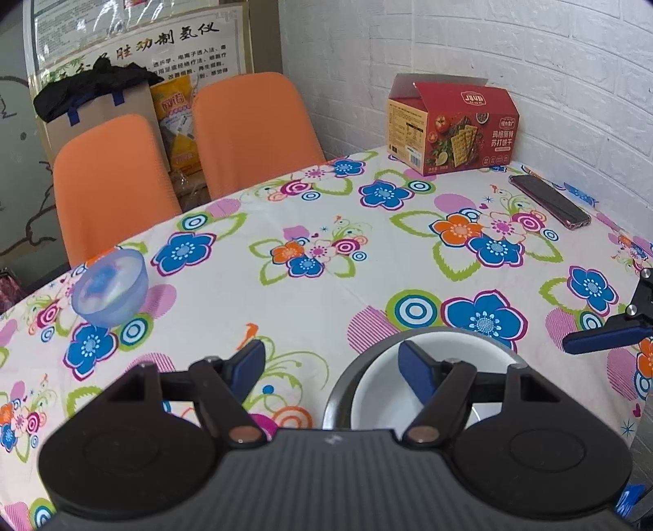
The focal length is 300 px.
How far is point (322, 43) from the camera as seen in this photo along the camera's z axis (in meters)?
0.815

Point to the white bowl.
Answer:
(371, 396)

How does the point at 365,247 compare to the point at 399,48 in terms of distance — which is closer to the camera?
the point at 365,247

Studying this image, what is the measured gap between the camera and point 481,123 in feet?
1.370

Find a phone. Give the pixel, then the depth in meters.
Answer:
(548, 200), 0.382 meters

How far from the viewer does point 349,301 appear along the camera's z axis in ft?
0.889

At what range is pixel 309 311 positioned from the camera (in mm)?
263

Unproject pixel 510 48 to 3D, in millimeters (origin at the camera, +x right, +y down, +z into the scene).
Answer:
(327, -420, 385)

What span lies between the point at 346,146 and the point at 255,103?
353mm

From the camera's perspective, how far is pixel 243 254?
12.82 inches

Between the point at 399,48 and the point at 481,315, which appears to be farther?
the point at 399,48

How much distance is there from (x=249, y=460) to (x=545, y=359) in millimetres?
255

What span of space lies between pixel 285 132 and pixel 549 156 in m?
0.704

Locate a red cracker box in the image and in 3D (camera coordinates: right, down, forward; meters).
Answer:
(453, 126), at (0.180, -0.223, 0.407)

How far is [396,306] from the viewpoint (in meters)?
0.263

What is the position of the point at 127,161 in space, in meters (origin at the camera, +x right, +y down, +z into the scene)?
(-0.527, -0.277, 0.596)

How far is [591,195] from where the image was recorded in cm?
39.3

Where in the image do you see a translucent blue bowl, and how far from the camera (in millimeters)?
[109, 286], 277 millimeters

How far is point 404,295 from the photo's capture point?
0.273m

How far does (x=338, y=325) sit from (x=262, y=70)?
125.2cm
